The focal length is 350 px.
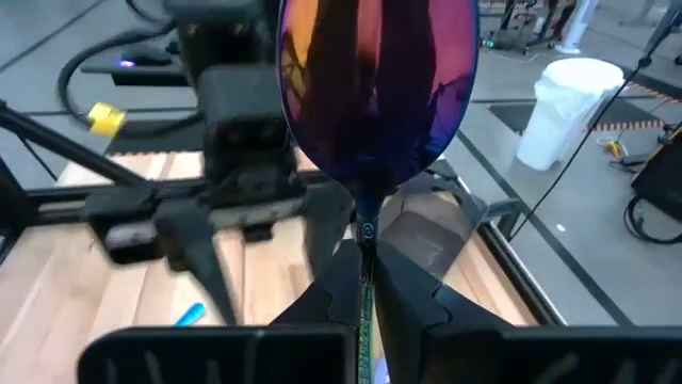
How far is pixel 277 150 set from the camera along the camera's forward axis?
0.220 meters

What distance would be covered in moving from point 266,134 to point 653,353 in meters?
0.192

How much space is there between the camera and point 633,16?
13.524 feet

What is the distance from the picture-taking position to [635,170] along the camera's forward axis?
220.9 centimetres

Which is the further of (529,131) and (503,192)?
(529,131)

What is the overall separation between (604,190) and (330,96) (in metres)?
2.529

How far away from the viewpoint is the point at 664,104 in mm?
2987

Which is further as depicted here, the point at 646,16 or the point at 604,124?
the point at 646,16

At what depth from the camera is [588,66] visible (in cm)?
192.2

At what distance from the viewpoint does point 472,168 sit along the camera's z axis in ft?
6.974

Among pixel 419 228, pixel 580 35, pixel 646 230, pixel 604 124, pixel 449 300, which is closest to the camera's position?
pixel 449 300

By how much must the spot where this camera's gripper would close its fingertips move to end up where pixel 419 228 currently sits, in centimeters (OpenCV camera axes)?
(12.4, 4.2, 47.9)

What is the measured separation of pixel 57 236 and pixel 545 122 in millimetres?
2246

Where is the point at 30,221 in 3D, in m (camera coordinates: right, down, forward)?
(-0.483, 0.043, 0.533)

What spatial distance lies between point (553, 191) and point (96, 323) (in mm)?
2242

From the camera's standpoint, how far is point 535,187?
2.030 metres

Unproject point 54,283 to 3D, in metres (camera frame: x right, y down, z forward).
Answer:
(-0.388, 0.122, 0.465)

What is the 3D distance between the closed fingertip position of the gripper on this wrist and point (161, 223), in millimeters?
131

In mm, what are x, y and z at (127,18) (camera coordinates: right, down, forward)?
(-2465, -2021, 3964)

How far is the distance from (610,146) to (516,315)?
103.14 inches

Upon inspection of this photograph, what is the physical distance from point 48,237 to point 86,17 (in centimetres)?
465.7

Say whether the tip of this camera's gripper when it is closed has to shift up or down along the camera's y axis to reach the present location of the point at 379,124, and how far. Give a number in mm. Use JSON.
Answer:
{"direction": "up", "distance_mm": 36}

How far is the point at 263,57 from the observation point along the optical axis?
8.99 inches

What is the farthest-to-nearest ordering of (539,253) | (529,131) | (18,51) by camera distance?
(18,51)
(529,131)
(539,253)

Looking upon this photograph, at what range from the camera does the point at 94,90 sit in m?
2.563

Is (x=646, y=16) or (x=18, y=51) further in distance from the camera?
(x=646, y=16)

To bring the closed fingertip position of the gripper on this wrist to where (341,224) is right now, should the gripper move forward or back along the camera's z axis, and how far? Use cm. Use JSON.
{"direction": "forward", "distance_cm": 10.8}
